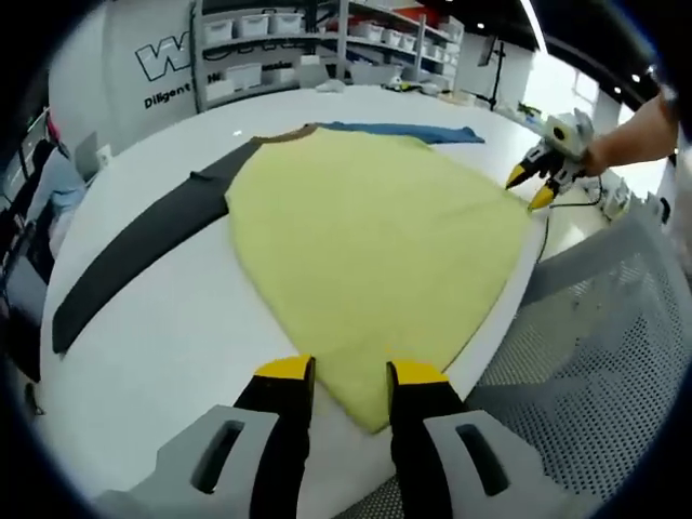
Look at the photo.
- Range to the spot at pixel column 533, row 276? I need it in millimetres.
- 191 millimetres
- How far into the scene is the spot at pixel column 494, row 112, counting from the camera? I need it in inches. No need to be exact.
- 50 inches
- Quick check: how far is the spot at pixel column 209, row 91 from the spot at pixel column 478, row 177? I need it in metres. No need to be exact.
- 2.16 metres
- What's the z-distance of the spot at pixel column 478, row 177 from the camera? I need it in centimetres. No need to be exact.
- 32 centimetres
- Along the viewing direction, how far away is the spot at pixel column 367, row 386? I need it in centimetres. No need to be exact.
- 12 centimetres
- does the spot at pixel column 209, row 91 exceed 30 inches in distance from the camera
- yes
